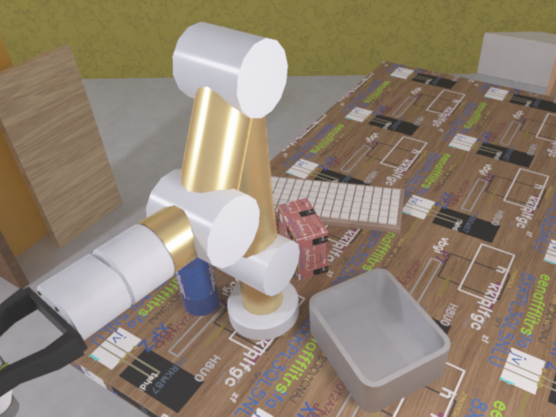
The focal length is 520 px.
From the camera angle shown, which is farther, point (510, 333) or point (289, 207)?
point (289, 207)

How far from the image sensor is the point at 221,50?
55.8cm

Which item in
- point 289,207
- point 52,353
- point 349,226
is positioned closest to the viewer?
point 52,353

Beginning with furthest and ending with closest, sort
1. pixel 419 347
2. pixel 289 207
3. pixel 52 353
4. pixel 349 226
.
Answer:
pixel 349 226
pixel 289 207
pixel 419 347
pixel 52 353

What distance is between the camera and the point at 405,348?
0.804m

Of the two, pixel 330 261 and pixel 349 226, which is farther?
pixel 349 226

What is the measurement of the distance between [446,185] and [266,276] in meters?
0.554

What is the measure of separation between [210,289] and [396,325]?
31.0 cm

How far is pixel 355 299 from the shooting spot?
2.843 feet

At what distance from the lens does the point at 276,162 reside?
1226 mm

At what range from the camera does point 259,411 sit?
747 millimetres

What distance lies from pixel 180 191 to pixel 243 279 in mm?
228

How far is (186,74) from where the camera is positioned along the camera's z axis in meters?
0.589

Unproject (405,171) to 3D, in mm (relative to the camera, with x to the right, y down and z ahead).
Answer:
(289, -83, 1166)

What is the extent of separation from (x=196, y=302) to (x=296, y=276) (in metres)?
0.186

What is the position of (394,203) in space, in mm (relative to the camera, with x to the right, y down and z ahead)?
(238, -9, 1055)

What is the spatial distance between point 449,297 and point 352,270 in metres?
0.176

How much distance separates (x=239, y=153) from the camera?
0.595 m

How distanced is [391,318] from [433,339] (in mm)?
96

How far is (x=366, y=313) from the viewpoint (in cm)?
86.2

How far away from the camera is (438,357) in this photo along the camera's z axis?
0.719 metres

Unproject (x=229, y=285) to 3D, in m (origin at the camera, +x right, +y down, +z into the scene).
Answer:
(-0.086, 0.138, 0.937)
